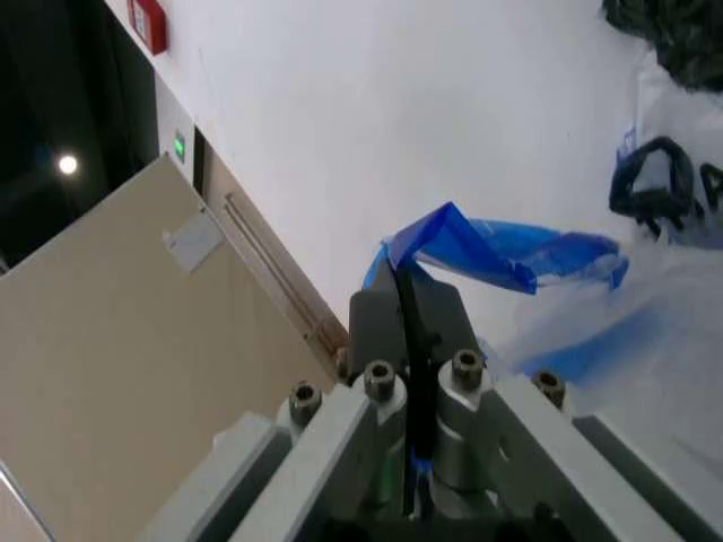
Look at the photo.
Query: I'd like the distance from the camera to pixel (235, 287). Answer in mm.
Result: 2041
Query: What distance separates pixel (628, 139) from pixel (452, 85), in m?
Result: 0.211
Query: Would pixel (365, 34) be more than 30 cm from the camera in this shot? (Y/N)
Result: Y.
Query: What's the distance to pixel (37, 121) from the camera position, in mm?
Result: 3042
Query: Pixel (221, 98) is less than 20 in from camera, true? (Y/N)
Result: N.
